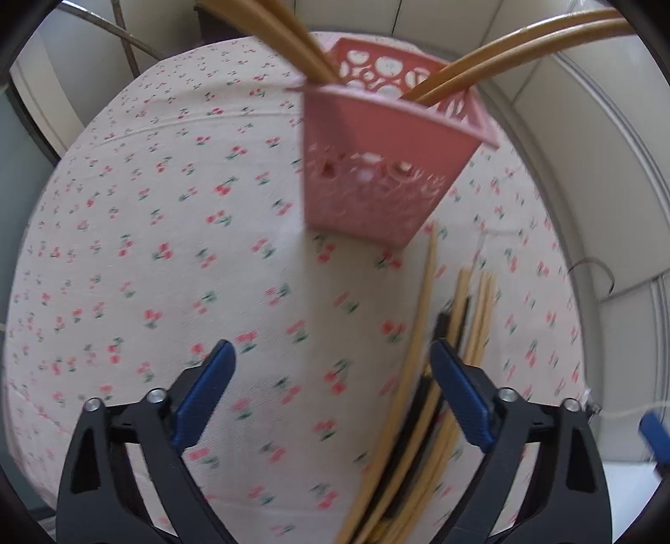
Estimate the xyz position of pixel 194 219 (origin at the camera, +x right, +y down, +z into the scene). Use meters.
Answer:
(-0.098, -0.038, 0.159)

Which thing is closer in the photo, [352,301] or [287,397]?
[287,397]

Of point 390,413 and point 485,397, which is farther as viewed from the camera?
point 390,413

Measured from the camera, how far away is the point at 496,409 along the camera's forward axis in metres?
0.062

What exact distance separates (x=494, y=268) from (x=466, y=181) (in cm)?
8.2

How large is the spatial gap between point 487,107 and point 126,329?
1.179 metres

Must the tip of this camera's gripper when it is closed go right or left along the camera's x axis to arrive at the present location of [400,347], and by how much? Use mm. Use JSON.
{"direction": "right", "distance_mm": 39}

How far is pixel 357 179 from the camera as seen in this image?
0.113m

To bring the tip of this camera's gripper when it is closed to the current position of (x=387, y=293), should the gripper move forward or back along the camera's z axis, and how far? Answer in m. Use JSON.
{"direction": "forward", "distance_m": 0.025}

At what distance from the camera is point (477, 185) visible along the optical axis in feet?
0.649

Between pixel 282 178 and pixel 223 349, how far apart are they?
128mm

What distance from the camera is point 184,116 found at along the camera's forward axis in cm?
19.6

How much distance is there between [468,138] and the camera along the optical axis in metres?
0.073

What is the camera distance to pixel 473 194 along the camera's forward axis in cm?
19.3

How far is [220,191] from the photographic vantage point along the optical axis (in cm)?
16.8

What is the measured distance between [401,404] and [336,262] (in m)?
0.095

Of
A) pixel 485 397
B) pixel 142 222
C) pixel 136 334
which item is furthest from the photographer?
pixel 142 222

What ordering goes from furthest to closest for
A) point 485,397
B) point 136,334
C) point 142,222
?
point 142,222
point 136,334
point 485,397

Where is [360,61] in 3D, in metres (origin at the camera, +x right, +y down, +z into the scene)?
(0.014, -0.117, 0.106)

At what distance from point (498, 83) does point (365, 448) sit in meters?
1.197

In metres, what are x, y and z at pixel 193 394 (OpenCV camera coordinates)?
(-0.049, 0.042, 0.072)

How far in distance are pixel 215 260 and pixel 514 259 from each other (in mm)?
225

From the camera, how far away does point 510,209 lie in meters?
0.195

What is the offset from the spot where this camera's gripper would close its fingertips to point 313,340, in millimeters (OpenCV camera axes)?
(-12, 3, 11)

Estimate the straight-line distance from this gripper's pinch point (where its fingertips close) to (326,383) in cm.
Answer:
2.7

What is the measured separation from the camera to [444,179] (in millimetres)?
98
